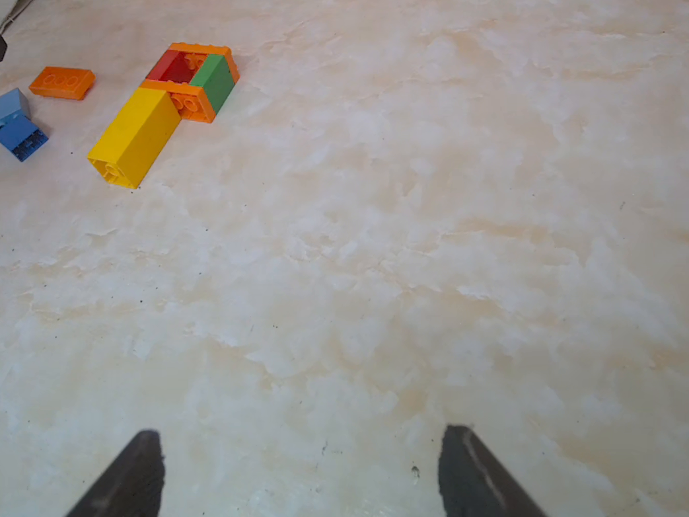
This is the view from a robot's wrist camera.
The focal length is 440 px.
how far the taller yellow brick from gripper fingers
Round it. Answer in a sentence.
The gap is 31 cm.
